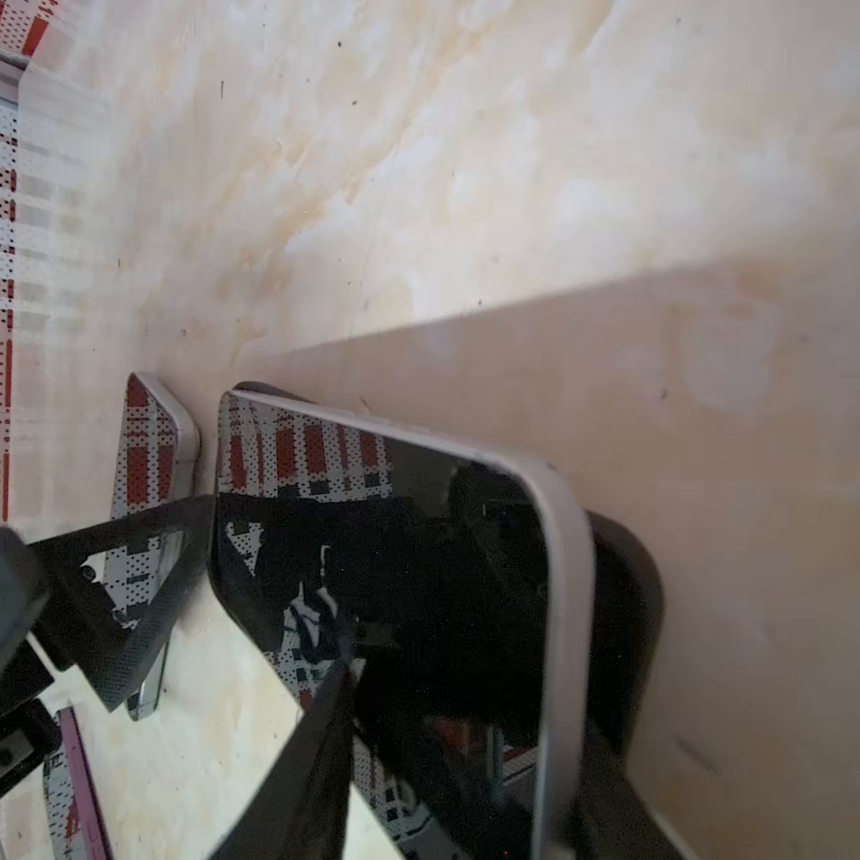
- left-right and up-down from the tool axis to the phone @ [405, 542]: Left by 4 millimetres, then up by 31 millimetres
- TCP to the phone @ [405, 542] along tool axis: 6 millimetres
